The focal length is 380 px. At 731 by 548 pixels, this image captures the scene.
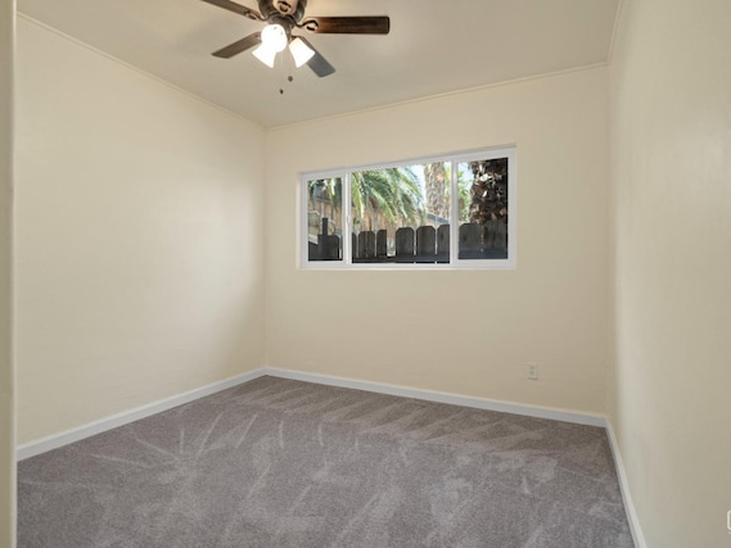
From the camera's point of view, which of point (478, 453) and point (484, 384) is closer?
point (478, 453)

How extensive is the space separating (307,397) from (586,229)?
2657mm

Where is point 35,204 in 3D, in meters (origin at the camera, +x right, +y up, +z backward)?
(-2.03, 0.43, -2.31)

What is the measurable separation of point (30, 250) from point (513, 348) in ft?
11.1

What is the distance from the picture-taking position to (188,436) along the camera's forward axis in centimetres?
256

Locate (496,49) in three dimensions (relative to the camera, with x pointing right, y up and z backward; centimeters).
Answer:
(89, 153, -255)

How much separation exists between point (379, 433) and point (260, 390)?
142cm

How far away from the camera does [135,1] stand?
210cm

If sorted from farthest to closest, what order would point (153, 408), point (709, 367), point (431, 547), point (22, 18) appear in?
point (153, 408) → point (22, 18) → point (431, 547) → point (709, 367)

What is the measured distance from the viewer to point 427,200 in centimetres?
347

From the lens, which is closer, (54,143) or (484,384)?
(54,143)

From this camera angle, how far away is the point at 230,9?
1865 mm

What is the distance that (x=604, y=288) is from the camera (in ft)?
8.86

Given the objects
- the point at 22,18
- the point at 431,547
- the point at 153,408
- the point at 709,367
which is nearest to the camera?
the point at 709,367

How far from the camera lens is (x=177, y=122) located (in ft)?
10.4

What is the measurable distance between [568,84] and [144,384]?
3.95 m

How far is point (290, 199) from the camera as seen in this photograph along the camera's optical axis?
398 centimetres

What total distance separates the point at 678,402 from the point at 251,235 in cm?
363

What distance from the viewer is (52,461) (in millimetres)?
2226

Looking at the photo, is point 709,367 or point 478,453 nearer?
point 709,367

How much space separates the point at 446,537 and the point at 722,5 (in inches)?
75.5

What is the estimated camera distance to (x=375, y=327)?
3.53m

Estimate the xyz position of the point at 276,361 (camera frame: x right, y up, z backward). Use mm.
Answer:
(-952, -939, -4033)
